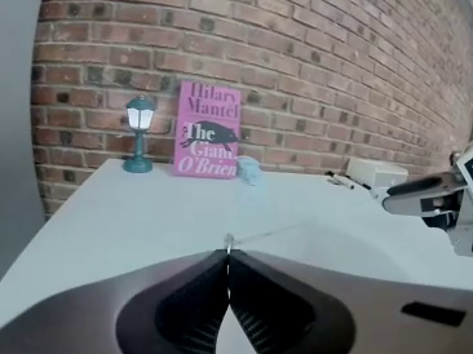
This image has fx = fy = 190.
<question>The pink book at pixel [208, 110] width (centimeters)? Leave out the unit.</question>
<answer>15.5</answer>
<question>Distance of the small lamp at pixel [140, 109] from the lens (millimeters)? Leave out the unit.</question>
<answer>410</answer>
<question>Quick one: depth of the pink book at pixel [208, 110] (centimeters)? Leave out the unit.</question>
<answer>48.6</answer>
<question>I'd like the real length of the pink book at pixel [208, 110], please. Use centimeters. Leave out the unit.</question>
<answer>23.3</answer>
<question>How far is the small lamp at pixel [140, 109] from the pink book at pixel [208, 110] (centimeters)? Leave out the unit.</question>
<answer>16.7</answer>
